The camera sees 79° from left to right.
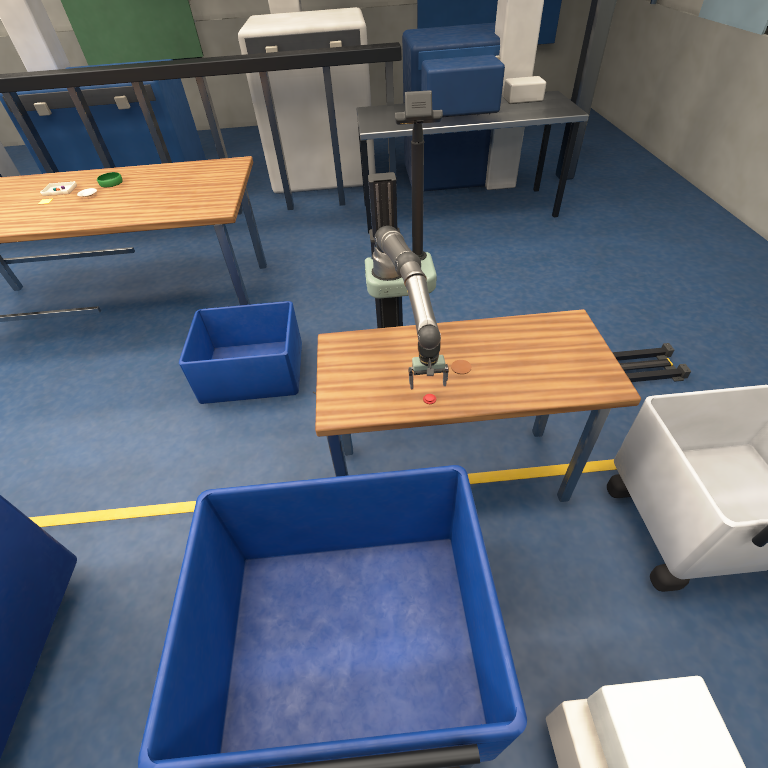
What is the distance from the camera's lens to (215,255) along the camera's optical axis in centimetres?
407.8

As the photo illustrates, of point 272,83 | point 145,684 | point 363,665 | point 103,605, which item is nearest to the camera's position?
point 363,665

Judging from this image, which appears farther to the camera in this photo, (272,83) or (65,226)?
(272,83)

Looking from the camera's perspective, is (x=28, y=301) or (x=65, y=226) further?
(x=28, y=301)

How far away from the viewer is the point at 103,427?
274.3 cm

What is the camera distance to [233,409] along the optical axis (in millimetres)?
2790

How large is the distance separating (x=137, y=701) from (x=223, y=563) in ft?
2.109

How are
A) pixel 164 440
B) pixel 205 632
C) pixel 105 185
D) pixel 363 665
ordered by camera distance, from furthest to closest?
1. pixel 105 185
2. pixel 164 440
3. pixel 363 665
4. pixel 205 632

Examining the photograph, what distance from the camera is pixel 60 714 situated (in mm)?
1750

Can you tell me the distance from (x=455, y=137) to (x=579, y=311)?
3080 millimetres

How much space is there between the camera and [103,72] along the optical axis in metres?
3.657

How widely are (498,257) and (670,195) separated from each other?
6.693 ft

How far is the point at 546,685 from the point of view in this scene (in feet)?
5.691

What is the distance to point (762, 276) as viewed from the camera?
11.309ft

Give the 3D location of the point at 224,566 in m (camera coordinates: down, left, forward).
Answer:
(0.684, 0.598, 1.734)

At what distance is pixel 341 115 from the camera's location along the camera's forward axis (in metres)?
4.392

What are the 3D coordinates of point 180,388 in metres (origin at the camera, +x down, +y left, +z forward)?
(0.029, 1.293, 2.939)

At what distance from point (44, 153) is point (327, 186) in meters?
2.533

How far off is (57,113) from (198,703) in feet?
16.924

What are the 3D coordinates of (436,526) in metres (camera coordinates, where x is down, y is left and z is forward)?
(0.589, -0.217, 1.913)

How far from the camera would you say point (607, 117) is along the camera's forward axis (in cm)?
595.6

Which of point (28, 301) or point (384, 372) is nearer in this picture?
point (384, 372)

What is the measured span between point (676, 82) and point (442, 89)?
281.5cm
